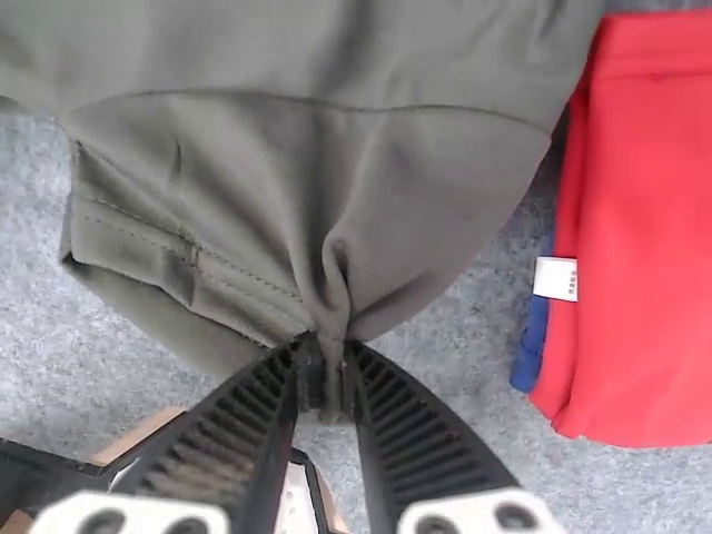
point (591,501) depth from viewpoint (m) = 0.27
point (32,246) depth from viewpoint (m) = 0.21
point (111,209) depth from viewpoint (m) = 0.18
